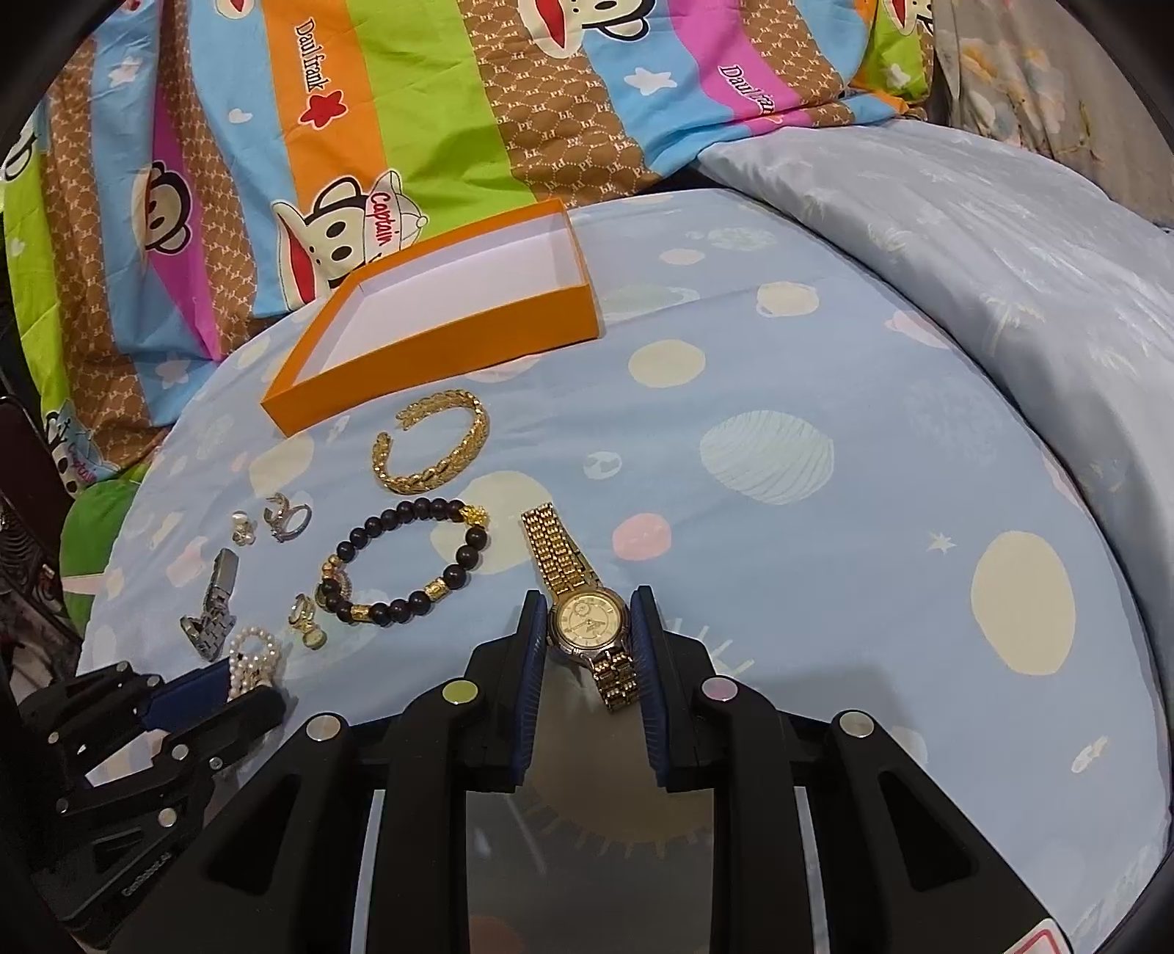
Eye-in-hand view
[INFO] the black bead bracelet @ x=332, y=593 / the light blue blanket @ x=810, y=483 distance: 18.1 cm
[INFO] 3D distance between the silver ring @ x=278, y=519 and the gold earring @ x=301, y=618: 7.3 cm
